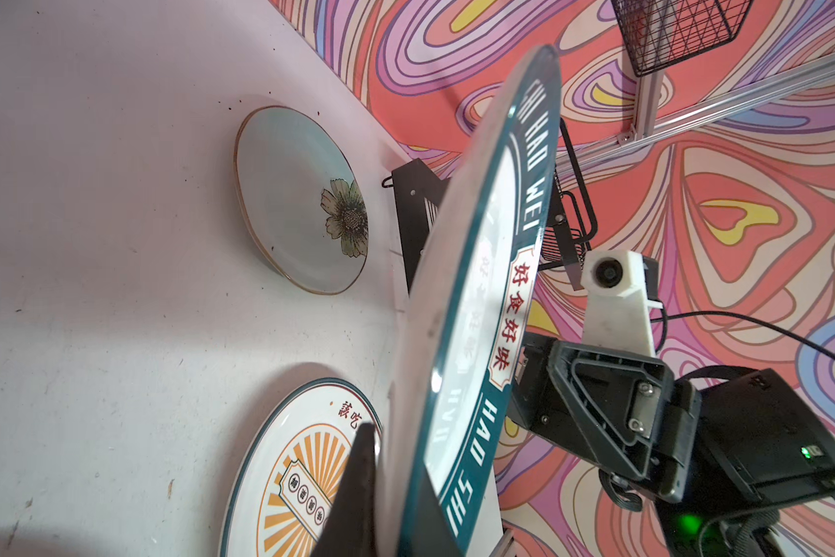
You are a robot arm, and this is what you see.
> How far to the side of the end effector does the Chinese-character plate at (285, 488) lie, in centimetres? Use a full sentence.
With respect to the gripper tips, the lateral displacement of the Chinese-character plate at (285, 488) is 7.8 centimetres to the left.
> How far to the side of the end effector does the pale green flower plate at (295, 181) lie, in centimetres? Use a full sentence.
With respect to the gripper tips, the lateral displacement of the pale green flower plate at (295, 181) is 9.6 centimetres to the left.
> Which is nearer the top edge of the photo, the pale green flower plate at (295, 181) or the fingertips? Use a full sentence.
The pale green flower plate at (295, 181) is nearer the top of the photo than the fingertips.
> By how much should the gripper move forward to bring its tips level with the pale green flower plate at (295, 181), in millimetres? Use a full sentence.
Along the tool axis, the pale green flower plate at (295, 181) sits beyond the tool tip by 308 millimetres.
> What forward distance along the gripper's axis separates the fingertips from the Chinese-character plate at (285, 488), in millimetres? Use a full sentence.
The forward distance from the fingertips along the approach axis to the Chinese-character plate at (285, 488) is 99 millimetres.
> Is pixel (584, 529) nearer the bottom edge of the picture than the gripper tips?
Yes.
